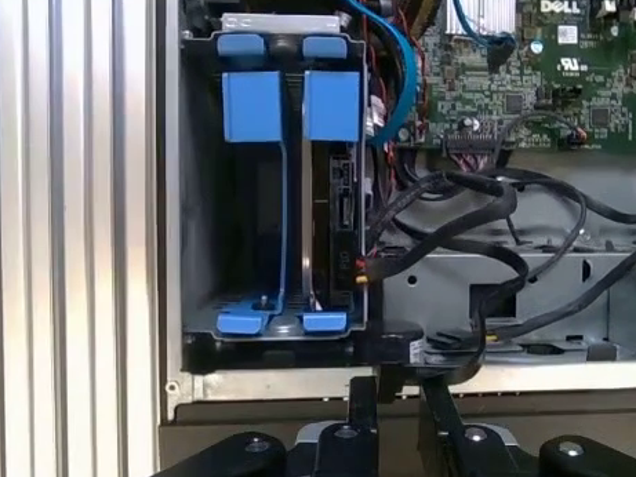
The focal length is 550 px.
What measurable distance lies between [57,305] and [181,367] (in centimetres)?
20.3

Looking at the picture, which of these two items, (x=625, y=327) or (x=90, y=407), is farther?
(x=90, y=407)

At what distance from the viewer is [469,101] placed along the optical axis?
1.119 feet

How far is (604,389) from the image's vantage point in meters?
0.200

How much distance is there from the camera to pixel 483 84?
341mm

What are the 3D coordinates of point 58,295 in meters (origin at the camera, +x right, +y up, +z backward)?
(-0.166, -0.037, -0.361)

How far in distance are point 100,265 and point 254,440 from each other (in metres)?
0.281

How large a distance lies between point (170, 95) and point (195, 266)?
77 mm

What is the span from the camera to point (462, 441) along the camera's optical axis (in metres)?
0.114

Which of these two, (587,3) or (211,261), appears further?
(587,3)

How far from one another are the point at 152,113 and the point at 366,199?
7.15 inches

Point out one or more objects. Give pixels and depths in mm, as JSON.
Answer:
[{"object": "disk", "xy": [337, 190], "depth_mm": 212}]

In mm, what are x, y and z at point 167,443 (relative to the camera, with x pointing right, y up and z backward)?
(-52, -72, -195)

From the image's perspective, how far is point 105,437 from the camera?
36.3cm

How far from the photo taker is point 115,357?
1.191 ft

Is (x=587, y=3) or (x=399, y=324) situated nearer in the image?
(x=399, y=324)

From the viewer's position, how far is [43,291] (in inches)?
14.20

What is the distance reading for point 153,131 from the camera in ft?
1.197
